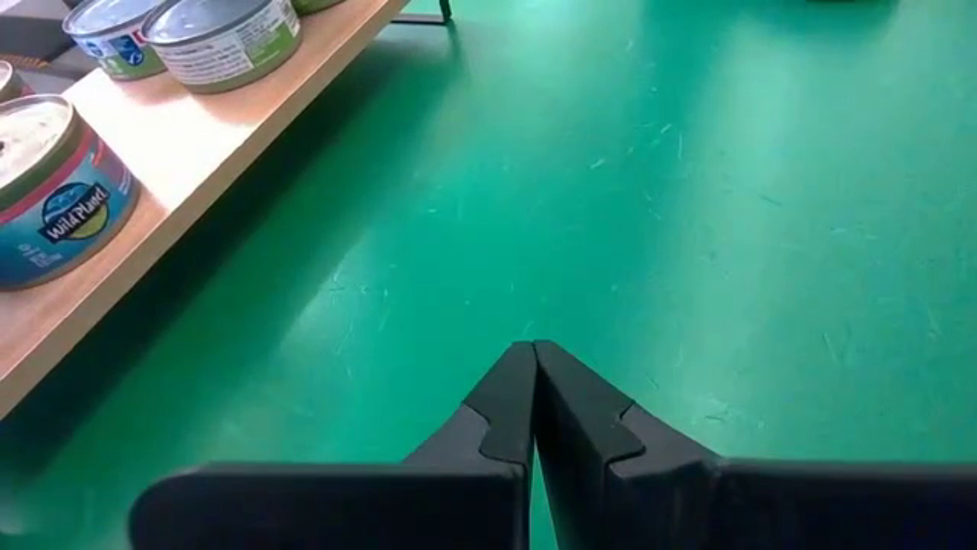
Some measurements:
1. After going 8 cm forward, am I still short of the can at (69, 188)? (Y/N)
Y.
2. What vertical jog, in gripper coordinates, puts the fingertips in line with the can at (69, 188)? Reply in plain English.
The up/down move of the end effector in its own frame that lines it up with the can at (69, 188) is 2.1 cm up.
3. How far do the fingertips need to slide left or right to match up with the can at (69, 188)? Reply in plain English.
To be in line with the can at (69, 188), the fingertips should slide 18.7 cm left.
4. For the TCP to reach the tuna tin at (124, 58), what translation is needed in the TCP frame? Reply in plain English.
The gripper-frame move from the fingertips to the tuna tin at (124, 58) is 24.5 cm left, 8.1 cm up and 24.2 cm forward.
